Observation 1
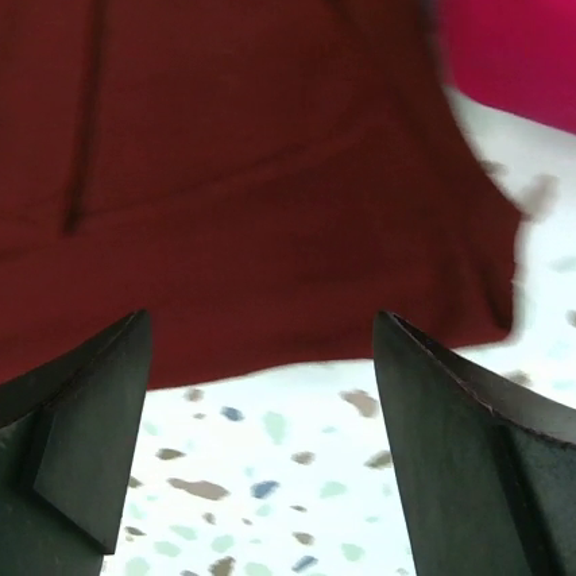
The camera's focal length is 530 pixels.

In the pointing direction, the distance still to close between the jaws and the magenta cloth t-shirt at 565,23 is 0.03m.
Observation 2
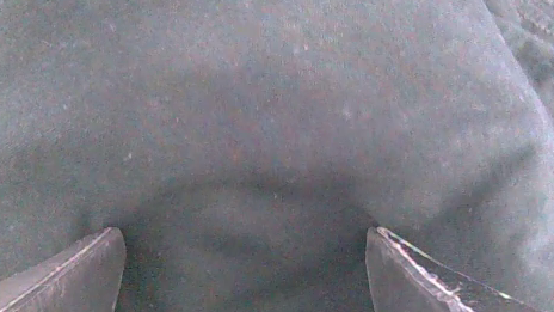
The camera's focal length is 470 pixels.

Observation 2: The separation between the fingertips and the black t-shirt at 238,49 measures 0.06m.
